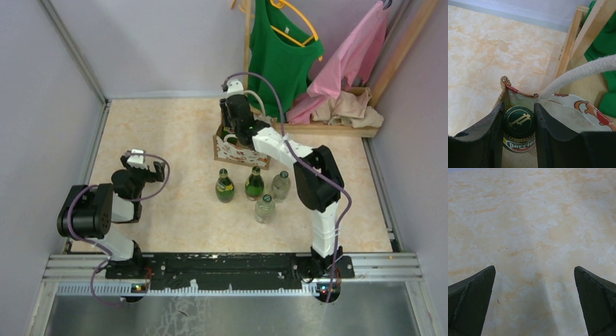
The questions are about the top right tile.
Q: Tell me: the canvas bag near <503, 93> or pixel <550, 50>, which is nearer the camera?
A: The canvas bag near <503, 93>
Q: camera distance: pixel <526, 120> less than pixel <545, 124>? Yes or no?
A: No
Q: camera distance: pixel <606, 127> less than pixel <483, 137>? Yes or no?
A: No
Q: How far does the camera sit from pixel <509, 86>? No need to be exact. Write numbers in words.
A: Sixteen centimetres
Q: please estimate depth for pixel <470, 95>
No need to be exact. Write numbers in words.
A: Thirty centimetres
